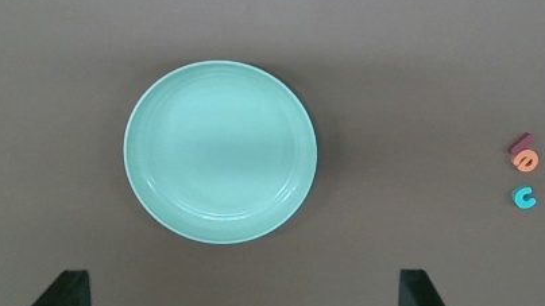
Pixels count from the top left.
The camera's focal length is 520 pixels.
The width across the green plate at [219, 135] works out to 197 mm.
